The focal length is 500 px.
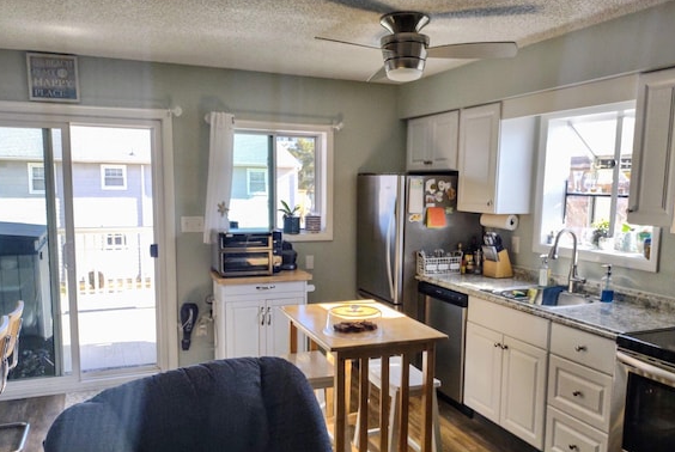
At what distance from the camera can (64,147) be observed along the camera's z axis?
3548mm

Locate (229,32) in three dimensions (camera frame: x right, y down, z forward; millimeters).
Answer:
(-621, -1110, 2885)

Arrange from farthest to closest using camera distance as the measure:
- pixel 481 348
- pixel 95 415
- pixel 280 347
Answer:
pixel 280 347
pixel 481 348
pixel 95 415

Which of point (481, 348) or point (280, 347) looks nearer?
point (481, 348)

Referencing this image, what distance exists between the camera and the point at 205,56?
3.46 metres

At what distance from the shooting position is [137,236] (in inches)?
187

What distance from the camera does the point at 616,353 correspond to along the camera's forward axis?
7.00 ft

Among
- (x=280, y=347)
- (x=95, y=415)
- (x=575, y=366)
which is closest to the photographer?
(x=95, y=415)

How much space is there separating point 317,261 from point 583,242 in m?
2.04

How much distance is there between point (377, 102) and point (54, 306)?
298 centimetres

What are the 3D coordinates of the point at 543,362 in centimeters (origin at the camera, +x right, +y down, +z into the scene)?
(109, 73, 259)

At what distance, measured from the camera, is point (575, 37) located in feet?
8.98

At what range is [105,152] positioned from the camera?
385 cm

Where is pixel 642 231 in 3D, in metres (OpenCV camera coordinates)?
(1.74, 0.03, 2.79)

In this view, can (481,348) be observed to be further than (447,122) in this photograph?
No

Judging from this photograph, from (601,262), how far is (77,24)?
3281mm

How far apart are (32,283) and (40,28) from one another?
1.77 metres

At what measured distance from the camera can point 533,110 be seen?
10.2 feet

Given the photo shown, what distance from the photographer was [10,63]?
3.34 metres

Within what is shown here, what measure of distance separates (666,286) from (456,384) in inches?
54.9

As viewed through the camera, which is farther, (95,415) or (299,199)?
(299,199)

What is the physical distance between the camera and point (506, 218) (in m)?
3.46

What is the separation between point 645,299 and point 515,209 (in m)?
1.03
